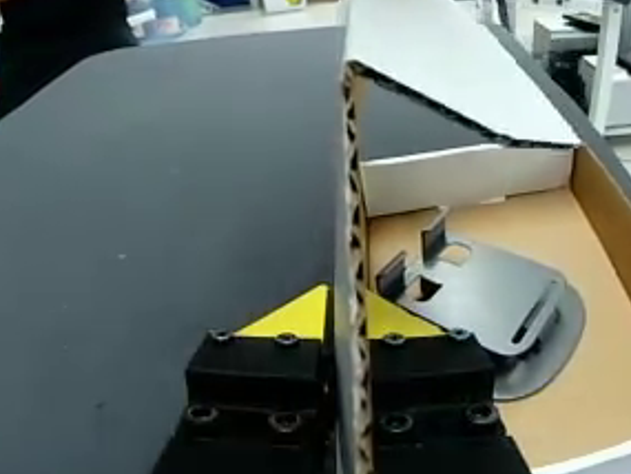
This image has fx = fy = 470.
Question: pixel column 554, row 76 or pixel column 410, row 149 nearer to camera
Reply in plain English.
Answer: I'd say pixel column 410, row 149.

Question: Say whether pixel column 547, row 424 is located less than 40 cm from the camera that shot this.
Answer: Yes

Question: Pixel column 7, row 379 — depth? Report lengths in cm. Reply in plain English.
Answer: Its depth is about 22 cm.

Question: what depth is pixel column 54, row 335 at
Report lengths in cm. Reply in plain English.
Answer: About 24 cm from the camera.

